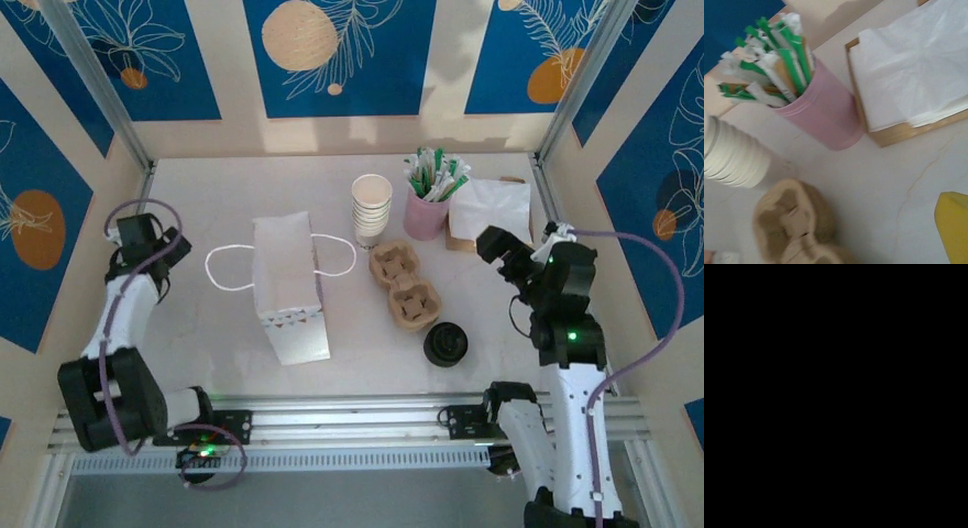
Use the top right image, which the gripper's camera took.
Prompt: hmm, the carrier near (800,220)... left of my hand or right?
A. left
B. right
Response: A

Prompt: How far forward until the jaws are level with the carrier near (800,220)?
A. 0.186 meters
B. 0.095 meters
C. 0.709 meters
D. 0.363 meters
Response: A

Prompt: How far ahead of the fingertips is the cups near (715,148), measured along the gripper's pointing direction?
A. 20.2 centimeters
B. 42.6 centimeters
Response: A

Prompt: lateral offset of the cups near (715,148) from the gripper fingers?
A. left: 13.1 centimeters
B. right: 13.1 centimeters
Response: A

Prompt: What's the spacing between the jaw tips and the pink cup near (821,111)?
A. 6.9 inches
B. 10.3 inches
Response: B

